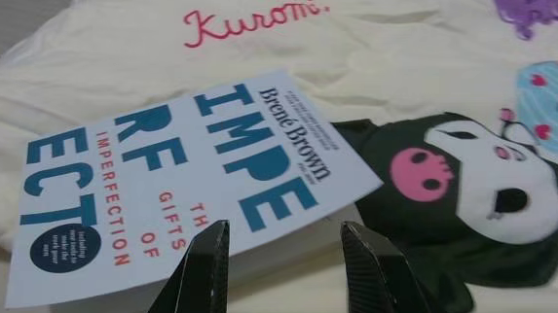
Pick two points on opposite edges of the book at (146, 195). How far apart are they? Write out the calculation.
True size ≈ 19.1 cm
Edges: (17, 234), (342, 137)
Apparent size = √((342 − 17)² + (234 − 137)²) = 339 px
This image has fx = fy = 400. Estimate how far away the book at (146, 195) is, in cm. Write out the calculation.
Distance from the camera = focal length × true size / apparent size = 400 × 19.1 / 339 = 22.5 cm
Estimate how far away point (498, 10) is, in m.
0.383
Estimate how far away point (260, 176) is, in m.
0.237
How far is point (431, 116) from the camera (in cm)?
29.4
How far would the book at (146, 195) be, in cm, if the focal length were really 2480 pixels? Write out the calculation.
Distance from the camera = focal length × true size / apparent size = 2480 × 19.1 / 339 = 139.7 cm
